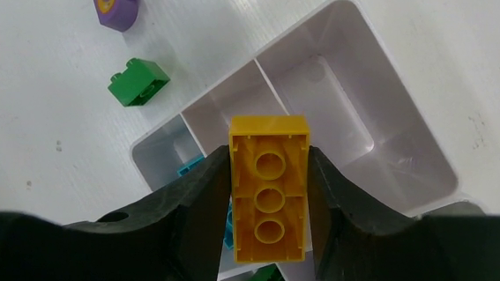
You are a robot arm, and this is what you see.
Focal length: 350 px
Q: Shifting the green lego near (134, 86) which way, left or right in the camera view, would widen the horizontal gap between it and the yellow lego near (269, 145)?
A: Left
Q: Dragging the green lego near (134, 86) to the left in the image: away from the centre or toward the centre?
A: Away from the centre
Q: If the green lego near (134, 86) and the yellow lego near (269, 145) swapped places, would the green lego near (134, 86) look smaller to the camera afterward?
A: No
